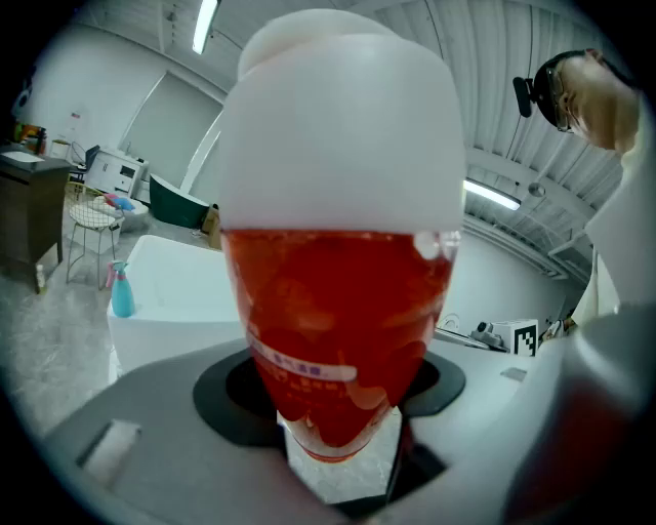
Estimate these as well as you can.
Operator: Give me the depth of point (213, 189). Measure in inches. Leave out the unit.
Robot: 105.5
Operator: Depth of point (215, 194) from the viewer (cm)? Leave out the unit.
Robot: 276.4
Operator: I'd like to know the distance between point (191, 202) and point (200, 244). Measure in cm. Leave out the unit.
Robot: 79.3
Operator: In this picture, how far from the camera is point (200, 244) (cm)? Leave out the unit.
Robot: 201.4
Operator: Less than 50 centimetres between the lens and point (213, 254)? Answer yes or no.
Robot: no
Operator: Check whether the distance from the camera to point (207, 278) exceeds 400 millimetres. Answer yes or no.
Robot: yes
